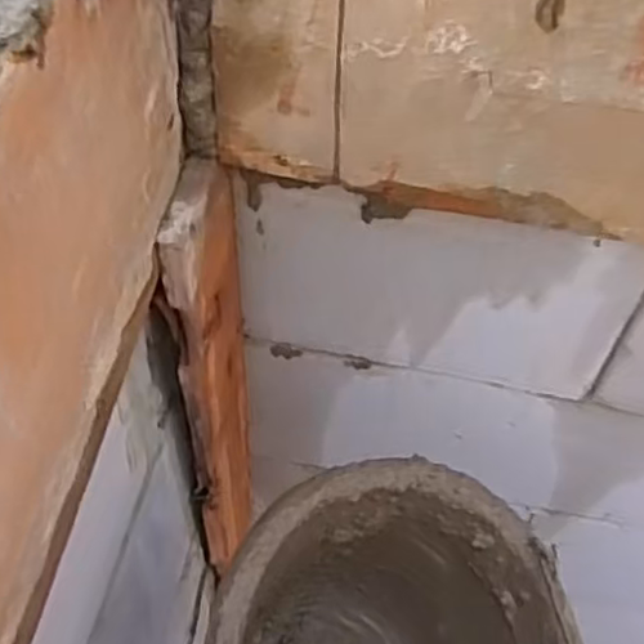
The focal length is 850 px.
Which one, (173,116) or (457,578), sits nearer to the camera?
(173,116)

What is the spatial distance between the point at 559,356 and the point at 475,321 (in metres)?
0.074

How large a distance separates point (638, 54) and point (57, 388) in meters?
0.298

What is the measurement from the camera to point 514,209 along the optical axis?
482 millimetres

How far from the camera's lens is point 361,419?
73.9 centimetres

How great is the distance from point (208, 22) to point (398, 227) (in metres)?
0.173

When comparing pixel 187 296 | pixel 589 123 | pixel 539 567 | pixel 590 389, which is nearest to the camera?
pixel 589 123

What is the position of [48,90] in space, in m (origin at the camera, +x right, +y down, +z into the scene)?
(-0.095, -0.079, 0.312)

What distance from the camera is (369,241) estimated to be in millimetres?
561

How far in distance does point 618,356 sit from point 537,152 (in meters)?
0.218

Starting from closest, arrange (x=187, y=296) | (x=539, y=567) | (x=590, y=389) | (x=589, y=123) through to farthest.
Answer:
(x=589, y=123) < (x=187, y=296) < (x=539, y=567) < (x=590, y=389)

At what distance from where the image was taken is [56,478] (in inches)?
14.19

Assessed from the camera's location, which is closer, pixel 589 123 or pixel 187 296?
pixel 589 123

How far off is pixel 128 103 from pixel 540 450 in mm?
484

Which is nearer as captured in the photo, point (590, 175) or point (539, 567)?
point (590, 175)

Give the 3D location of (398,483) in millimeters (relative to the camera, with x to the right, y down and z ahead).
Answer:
(52, 109, 557)

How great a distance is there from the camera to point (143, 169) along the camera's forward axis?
0.420m

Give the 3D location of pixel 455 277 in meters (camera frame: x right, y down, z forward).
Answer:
(0.091, -0.028, 0.570)

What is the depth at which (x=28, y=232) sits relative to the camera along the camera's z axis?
30.9cm

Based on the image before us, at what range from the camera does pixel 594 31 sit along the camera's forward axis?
39.3cm

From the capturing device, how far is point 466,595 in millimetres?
613

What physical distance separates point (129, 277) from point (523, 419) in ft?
1.280

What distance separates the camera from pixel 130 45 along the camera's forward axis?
388mm
